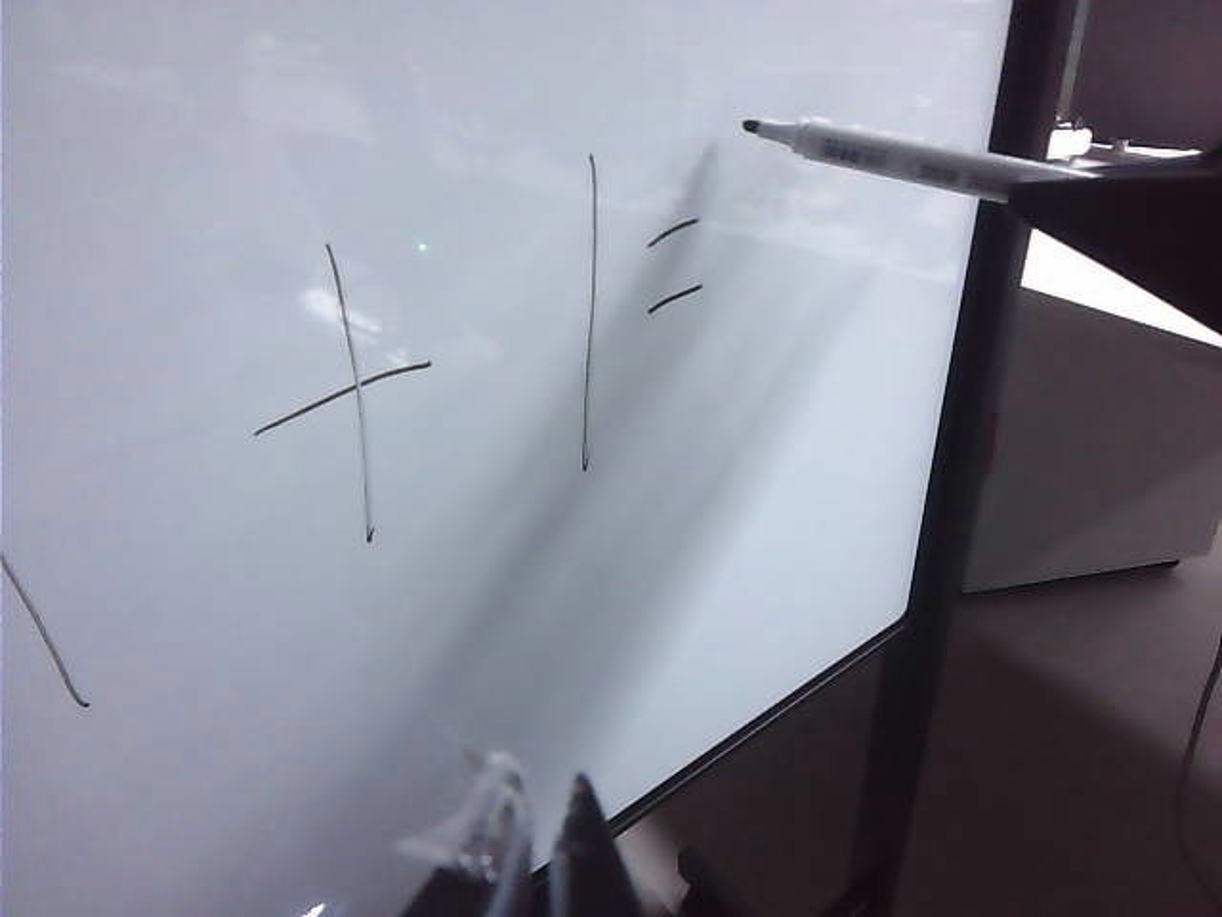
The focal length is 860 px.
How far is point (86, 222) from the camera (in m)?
0.222
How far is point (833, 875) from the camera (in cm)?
117.1
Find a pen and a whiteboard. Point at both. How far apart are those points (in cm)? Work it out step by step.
Pen: pixel (986, 176), depth ≈ 30.3 cm
Whiteboard: pixel (287, 673), depth ≈ 31.3 cm
Difference across the image ≈ 30.3 cm
Depth difference = 31.3 - 30.3 = 1.0 cm
Straight-line distance = √(difference across the image² + depth difference²) = √(30.3² + 1.0²) = 30.3 cm
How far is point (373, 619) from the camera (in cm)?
32.8
